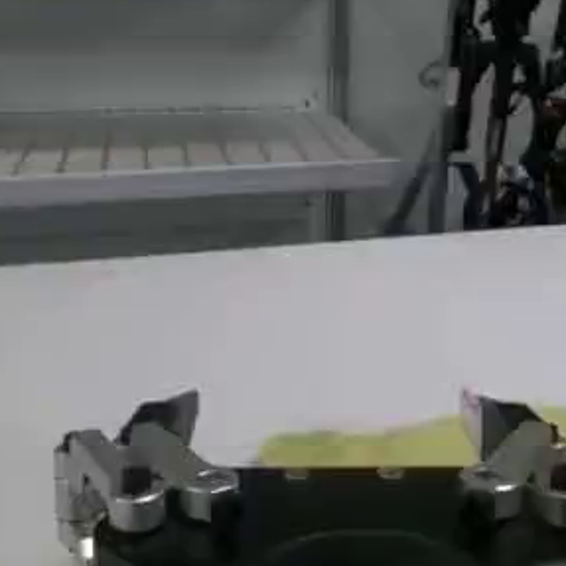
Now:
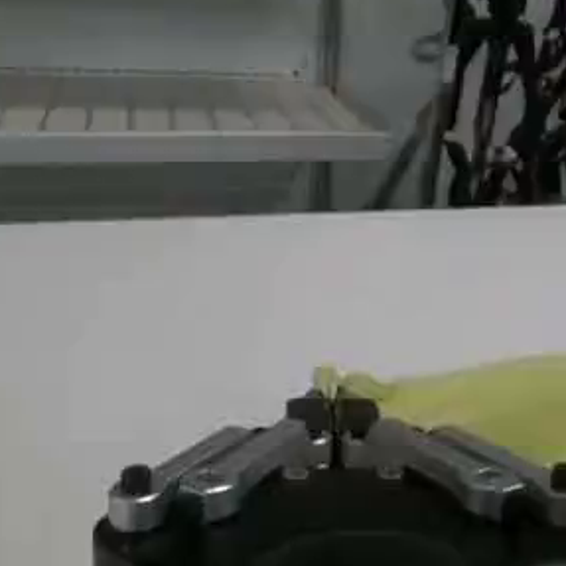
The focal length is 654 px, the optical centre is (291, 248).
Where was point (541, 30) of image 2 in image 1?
[547, 50]
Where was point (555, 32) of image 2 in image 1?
[560, 52]
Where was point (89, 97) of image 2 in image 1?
[107, 137]
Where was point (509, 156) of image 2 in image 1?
[520, 176]
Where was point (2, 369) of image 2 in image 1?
[19, 404]
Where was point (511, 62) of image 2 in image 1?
[519, 82]
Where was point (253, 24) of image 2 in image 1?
[264, 59]
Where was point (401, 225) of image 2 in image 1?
[402, 252]
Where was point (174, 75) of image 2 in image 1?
[189, 112]
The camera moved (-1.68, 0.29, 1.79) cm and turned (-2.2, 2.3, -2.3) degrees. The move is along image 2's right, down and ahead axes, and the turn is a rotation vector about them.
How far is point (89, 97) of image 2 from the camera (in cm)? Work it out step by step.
Match in image 1: (107, 137)
Lens distortion: small
With the camera's turn undone = (107, 137) rotated by (2.2, -2.3, 2.3) degrees = (82, 101)
Disparity in x = 82 - 89 = -7 px, too small to triangulate
Depth by eye: about 100.2 cm
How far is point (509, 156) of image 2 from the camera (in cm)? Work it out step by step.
Match in image 1: (520, 176)
Lens distortion: small
With the camera's turn undone = (520, 176) rotated by (2.2, -2.3, 2.3) degrees = (495, 160)
Disparity in x = 495 - 509 = -14 px
Pixels from centre = 495 - 291 = 204 px
Depth = (focal length * move right - pixels from centre * move ahead) / disparity = (654 * (-1.68) - 204 * 1.79) / (-14) = (-1098.72 - 365.16) / (-14) = -1463.88 / (-14) = 104.6 cm
